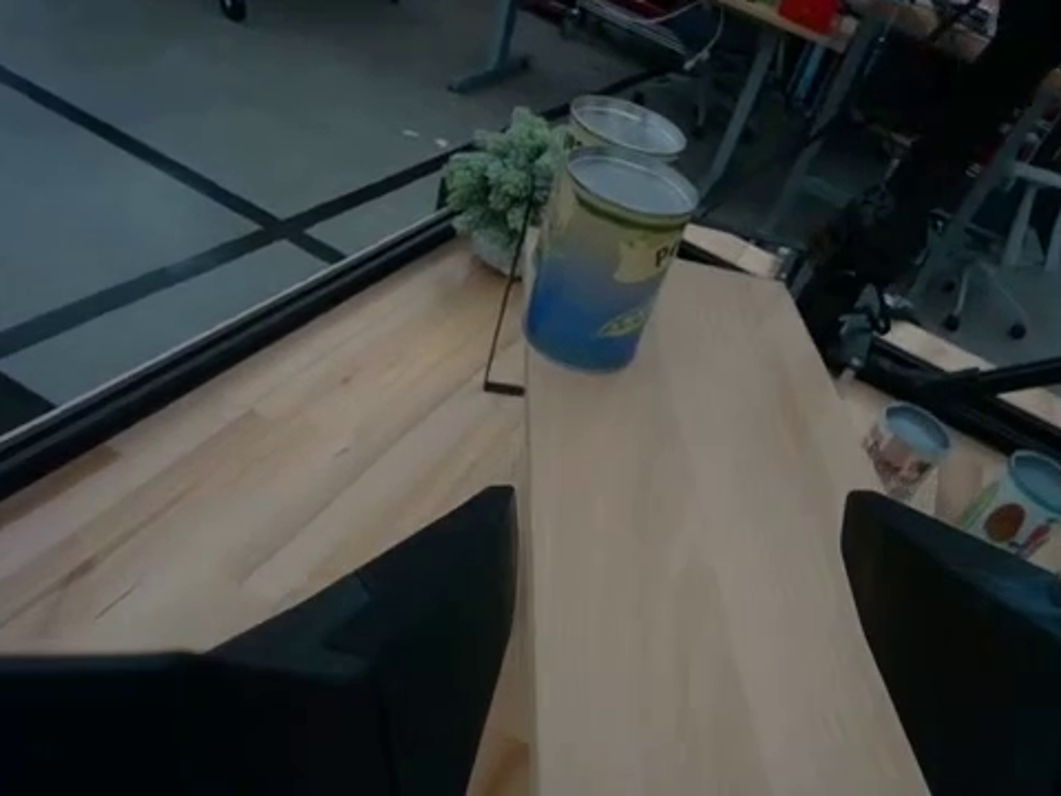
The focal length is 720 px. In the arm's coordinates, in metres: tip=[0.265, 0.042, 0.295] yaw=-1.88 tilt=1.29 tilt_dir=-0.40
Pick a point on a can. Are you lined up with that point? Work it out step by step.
Can: pixel (628, 200)
Where the gripper would land if lowered vertically: below the image
Error right in the image ≈ 0.001 m
Error up in the image ≈ 0.249 m
Image right, in the arm's axes = (cos(yaw), sin(yaw)) = (cos(-1.88), sin(-1.88)) = (-0.304, -0.953)
Image up, in the arm's axes = (-sin(yaw), cos(yaw)) = (0.953, -0.304)
Move = error right · image right + error up · image up = 0.001 · (-0.304, -0.953) + 0.249 · (0.953, -0.304) = (0.237, -0.077) m
Target = tip + move = (0.265, 0.042) + (0.237, -0.077) = (0.502, -0.035) m
Distance to move = √(0.237² + (-0.077)²) = 0.249 m
Lined up (within 0.02 m)? 0.249 ≥ 0.02, so no
